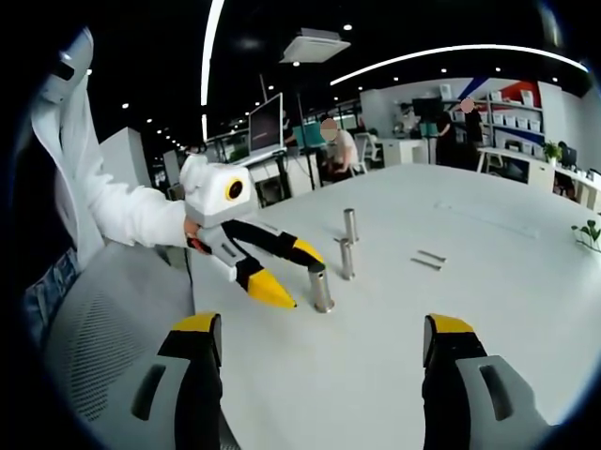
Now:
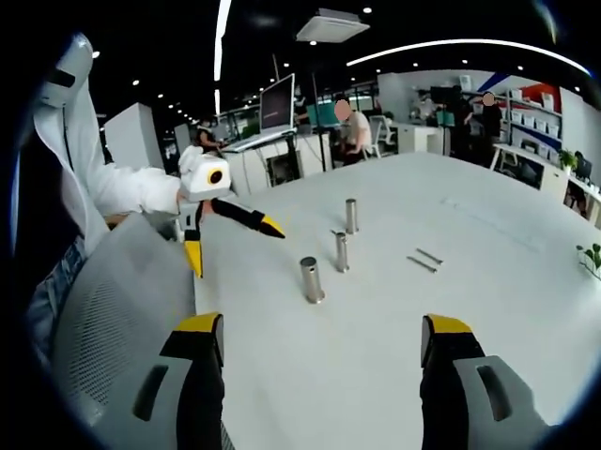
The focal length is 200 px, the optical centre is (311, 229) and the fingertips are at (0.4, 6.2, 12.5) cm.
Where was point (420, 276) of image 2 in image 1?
[424, 276]
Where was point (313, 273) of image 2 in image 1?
[321, 279]
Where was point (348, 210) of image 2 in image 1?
[347, 220]
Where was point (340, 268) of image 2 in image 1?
[346, 276]
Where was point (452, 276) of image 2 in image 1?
[455, 271]
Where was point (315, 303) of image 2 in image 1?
[324, 312]
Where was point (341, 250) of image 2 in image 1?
[346, 258]
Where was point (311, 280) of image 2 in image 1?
[319, 287]
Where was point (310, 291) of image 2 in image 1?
[318, 299]
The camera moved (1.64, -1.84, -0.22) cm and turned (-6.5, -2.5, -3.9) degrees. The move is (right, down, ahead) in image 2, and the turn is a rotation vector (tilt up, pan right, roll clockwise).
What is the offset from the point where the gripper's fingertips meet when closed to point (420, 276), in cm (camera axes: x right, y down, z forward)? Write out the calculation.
Same point in image 1: (424, 276)
Lens distortion: too large to triangulate
Estimated depth ≈ 25.1 cm
Right of the camera ≈ 15.5 cm
Down from the camera ≈ 6.8 cm
Offset = (right, down, depth) − fingertips = (15.5, 6.8, 25.1) − (0.4, 6.2, 12.5) = (15.1, 0.6, 12.6) cm
Between the fingers? no
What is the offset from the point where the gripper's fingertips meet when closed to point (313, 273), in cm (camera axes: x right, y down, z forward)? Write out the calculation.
Same point in image 1: (321, 279)
Lens distortion: small
With the camera's turn undone = (321, 279) rotated by (6.5, 2.5, 3.9) degrees = (327, 256)
Shift in y = 256 − 273 = -17 px
Pixels from centre = 256 − 229 = 27 px
Depth = (focal length × move down − pixels from centre × move ahead) / shift = (200 × (-1.84) − 27 × (-0.22)) / (-17) = (-368 − (-5.94)) / (-17) = -362.06 / (-17) = 21.3 cm
Right of the camera = (x − centre x) × depth / focal length = (313 − 311) × 21.3 / 200 = 0.2 cm
Down from the camera = (y − centre y) × depth / focal length = (273 − 229) × 21.3 / 200 = 4.7 cm
Offset = (right, down, depth) − fingertips = (0.2, 4.7, 21.3) − (0.4, 6.2, 12.5) = (-0.2, -1.5, 8.8) cm
Between the fingers? no
